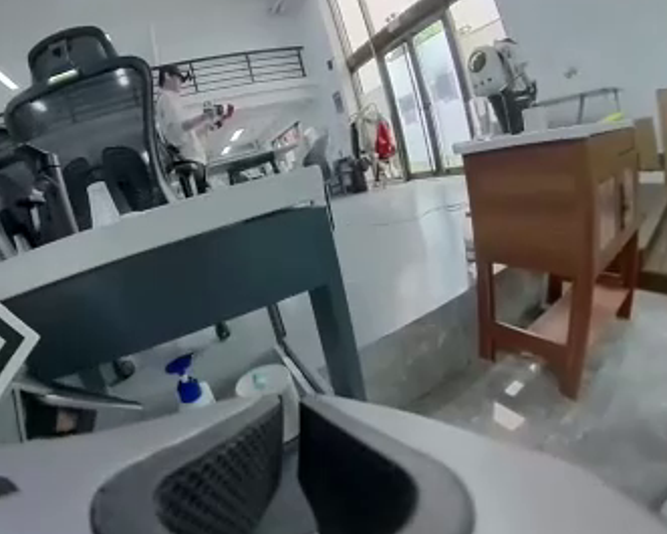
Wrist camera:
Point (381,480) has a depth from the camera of 0.07 metres.
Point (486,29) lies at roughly 3.07 metres from the camera.
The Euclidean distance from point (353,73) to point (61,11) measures 5.74 metres.
